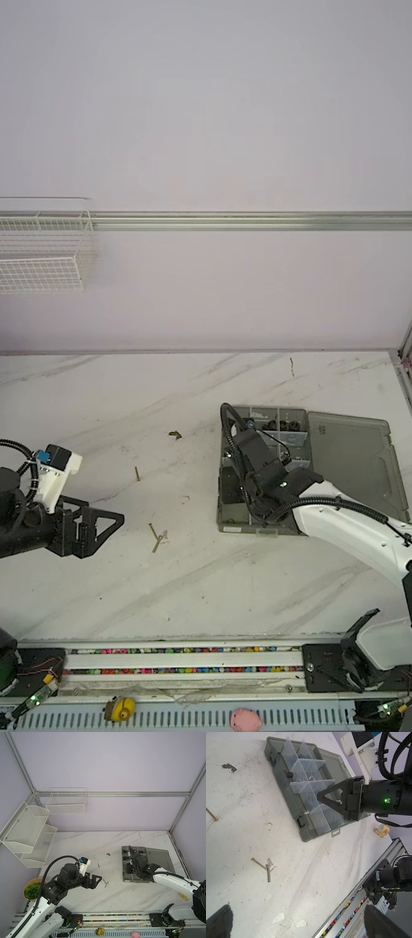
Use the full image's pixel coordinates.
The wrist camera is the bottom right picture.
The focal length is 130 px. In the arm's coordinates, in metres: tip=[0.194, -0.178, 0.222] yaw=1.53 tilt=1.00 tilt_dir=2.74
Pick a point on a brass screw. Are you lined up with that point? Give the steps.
Brass screw: at (259, 863)
Where the gripper would land if lowered vertically: (247, 908)
Error right in the image ≈ 0.011 m
Error up in the image ≈ 0.083 m
Image right, in the arm's axes = (cos(yaw), sin(yaw)) = (cos(1.53), sin(1.53)) = (0.041, 0.999)
Image up, in the arm's axes = (-sin(yaw), cos(yaw)) = (-0.999, 0.041)
Move = error right × image right + error up × image up = 0.011 × (0.041, 0.999) + 0.083 × (-0.999, 0.041) = (-0.082, 0.014) m
Goal = tip + move = (0.194, -0.178) + (-0.082, 0.014) = (0.112, -0.164) m
Length of the move = √((-0.082)² + 0.014²) = 0.083 m
Lined up (within 0.02 m)? 0.083 ≥ 0.02, so no
